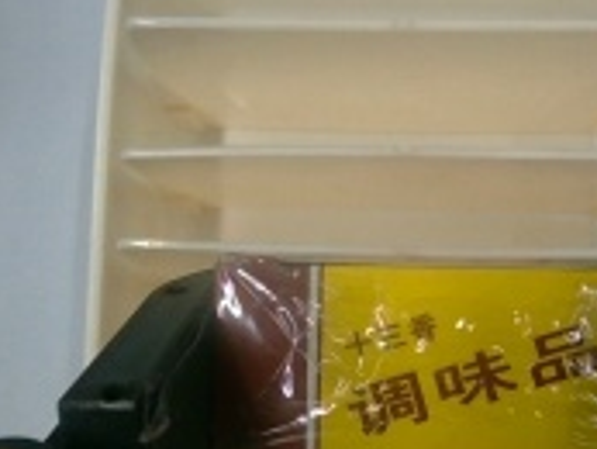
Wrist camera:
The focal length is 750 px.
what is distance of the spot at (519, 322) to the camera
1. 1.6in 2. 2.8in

2

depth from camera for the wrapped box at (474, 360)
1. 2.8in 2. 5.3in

1

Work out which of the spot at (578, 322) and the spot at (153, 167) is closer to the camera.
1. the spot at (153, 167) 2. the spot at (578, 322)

2

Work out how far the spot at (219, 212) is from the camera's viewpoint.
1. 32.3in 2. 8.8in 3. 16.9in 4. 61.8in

2

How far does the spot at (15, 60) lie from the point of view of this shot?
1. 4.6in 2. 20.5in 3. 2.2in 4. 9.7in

4

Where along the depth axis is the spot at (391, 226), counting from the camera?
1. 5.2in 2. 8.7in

2

